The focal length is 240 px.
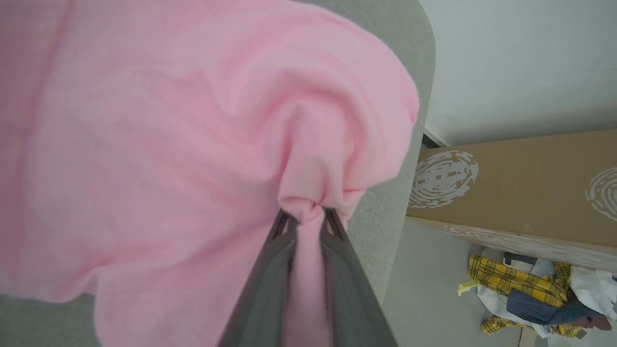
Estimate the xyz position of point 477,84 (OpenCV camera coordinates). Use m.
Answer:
(0.392, -0.201, 0.534)

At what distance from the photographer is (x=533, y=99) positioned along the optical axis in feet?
1.69

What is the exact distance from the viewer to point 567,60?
0.40m

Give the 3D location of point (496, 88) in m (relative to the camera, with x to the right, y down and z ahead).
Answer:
(0.431, -0.190, 0.526)

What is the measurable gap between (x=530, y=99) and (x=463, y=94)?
0.14m

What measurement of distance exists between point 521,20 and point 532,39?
0.05 m

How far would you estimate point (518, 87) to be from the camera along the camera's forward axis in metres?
0.50

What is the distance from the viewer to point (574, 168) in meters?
0.43

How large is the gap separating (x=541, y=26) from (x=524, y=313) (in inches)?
38.95

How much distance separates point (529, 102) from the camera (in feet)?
1.74

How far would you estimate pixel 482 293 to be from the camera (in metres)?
1.06

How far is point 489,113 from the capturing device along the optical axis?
609 millimetres

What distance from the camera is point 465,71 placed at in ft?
1.68

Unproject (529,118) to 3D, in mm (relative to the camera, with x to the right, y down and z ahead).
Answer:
(556, -134, 574)

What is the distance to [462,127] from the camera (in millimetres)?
690
